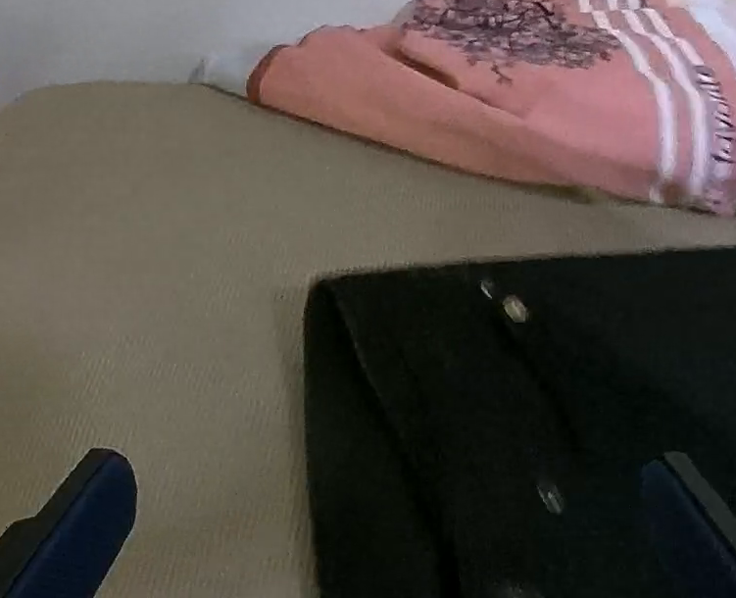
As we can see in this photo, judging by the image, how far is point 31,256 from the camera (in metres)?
0.311

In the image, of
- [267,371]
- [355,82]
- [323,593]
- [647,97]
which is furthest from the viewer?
[355,82]

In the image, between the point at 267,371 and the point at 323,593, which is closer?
the point at 323,593

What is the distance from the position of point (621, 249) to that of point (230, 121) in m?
0.281

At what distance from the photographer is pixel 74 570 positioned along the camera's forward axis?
85mm

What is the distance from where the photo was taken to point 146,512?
224 millimetres

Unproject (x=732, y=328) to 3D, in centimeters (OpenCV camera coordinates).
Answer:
(19.8, 1.8, 28.5)

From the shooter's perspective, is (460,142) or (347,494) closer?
(347,494)

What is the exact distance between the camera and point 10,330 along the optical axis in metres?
0.276

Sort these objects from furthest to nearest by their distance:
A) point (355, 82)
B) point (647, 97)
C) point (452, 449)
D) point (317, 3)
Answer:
point (317, 3) > point (355, 82) > point (647, 97) > point (452, 449)

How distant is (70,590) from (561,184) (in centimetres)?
35.4

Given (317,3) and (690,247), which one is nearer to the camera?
(690,247)

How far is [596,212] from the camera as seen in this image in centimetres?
36.8

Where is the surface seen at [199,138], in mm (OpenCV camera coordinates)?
(-117, -110, 397)

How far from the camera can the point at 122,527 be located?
0.340 feet

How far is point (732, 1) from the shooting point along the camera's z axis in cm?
37.7

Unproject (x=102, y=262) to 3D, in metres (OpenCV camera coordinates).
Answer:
(-0.148, -0.020, 0.313)

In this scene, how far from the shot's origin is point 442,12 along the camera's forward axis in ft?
1.372

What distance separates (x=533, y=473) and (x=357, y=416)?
0.076m

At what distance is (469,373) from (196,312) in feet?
0.453

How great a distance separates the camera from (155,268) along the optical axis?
31.4 centimetres
